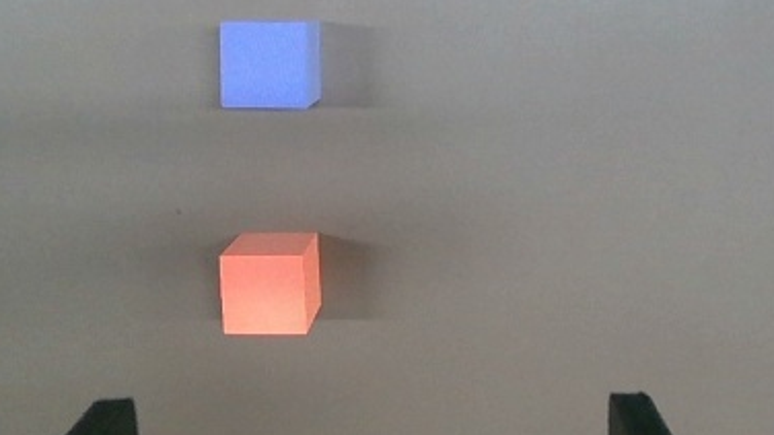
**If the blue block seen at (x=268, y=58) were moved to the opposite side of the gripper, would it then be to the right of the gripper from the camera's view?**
yes

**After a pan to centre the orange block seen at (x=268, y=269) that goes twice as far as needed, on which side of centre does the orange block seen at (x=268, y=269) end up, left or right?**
right

